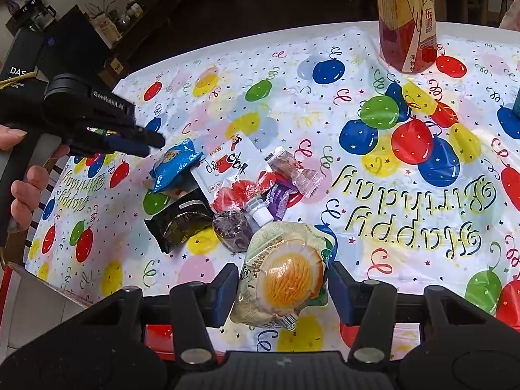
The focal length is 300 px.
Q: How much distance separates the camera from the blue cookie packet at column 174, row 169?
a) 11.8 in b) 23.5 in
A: a
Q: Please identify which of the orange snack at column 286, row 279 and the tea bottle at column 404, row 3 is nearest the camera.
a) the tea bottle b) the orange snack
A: b
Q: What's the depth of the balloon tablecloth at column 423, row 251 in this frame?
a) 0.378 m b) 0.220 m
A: b
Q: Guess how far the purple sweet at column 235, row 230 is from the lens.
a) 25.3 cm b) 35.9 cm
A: a
